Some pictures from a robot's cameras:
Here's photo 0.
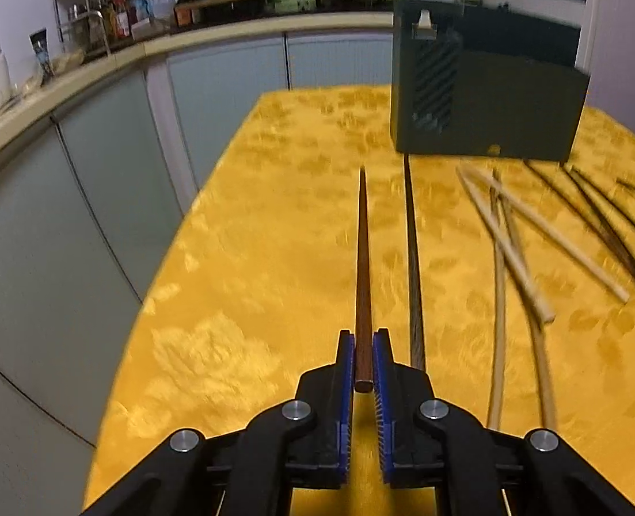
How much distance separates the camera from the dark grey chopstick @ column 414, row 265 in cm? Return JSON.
{"answer_cm": 22.6}
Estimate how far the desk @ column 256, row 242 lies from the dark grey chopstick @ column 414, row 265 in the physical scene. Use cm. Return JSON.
{"answer_cm": 11.5}
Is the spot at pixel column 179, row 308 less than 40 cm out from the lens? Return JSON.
{"answer": true}
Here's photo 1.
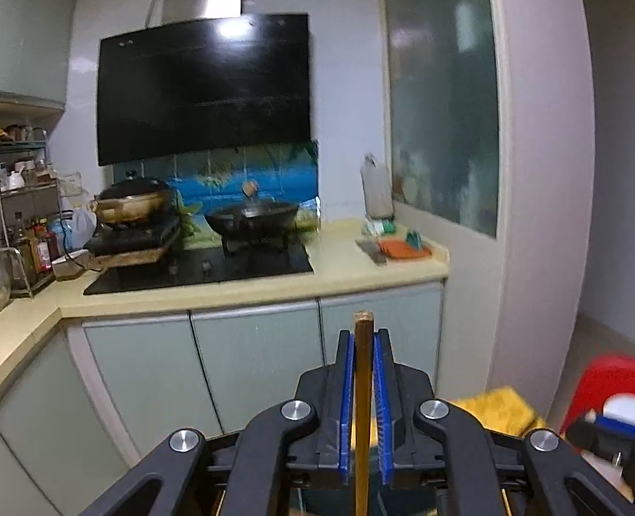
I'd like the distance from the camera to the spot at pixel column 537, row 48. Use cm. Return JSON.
{"answer_cm": 59.1}
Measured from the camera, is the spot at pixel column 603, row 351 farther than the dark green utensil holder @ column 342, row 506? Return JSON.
{"answer": true}
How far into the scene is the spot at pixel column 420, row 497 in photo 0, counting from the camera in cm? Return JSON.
{"answer_cm": 12.2}
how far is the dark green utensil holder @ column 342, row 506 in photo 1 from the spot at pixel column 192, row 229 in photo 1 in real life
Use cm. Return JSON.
{"answer_cm": 129.0}
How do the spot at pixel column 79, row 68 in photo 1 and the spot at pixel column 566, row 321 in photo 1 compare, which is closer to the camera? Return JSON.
{"answer": "spot at pixel column 566, row 321 in photo 1"}
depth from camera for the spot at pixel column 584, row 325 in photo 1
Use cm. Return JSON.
{"answer_cm": 182.5}
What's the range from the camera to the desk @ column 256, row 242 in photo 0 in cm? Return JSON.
{"answer_cm": 26.0}
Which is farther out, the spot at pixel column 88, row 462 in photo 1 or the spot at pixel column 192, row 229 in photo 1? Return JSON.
{"answer": "spot at pixel column 192, row 229 in photo 1"}
